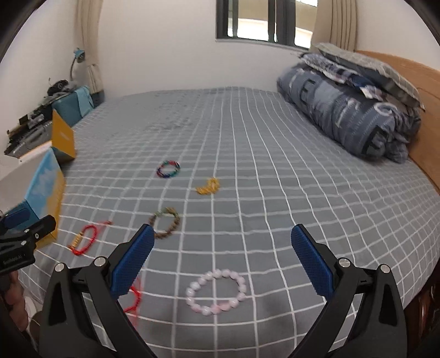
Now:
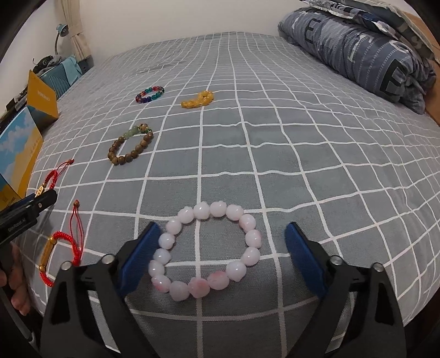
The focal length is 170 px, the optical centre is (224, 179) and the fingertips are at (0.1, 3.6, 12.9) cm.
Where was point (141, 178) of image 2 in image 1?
[177, 251]
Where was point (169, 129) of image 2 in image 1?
[190, 215]
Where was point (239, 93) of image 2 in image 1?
[238, 181]
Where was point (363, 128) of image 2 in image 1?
[331, 208]
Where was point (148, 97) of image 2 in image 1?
[168, 174]
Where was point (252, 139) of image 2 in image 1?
[246, 227]
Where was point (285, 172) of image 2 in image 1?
[264, 250]
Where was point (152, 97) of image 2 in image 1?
[171, 175]
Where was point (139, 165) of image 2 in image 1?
[173, 241]
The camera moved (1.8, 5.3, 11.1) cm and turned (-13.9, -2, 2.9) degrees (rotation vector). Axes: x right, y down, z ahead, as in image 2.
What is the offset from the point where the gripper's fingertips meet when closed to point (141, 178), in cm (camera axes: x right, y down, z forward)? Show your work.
Match in image 1: (177, 251)
Lens distortion: small
Corrected for the turn = (177, 251) rotated by (13.9, 2, -2.9) degrees = (189, 208)
Parallax in x = 189 − 141 = 48 px
Pixels from centre = 189 − 224 = -35 px
Depth = (focal length × move right − pixels from centre × move ahead) / parallax = (170 × 1.8 − (-35) × 11.1) / 48 = (306 − (-388.5)) / 48 = 694.5 / 48 = 14.5 cm
Right of the camera ≈ -7.8 cm
Down from the camera ≈ -0.1 cm
Offset = (right, down, depth) − fingertips = (-7.8, -0.1, 14.5) − (0.1, 3.6, 12.9) = (-7.9, -3.7, 1.6) cm
Between the fingers? no
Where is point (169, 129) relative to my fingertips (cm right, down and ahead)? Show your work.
Match in image 1: (190, 215)
Lens distortion: too large to triangulate
Depth by eye ≈ 19.0 cm
Right of the camera ≈ -6.7 cm
Down from the camera ≈ -6.0 cm
Offset = (right, down, depth) − fingertips = (-6.7, -6.0, 19.0) − (0.1, 3.6, 12.9) = (-6.8, -9.6, 6.1) cm
Between the fingers? no
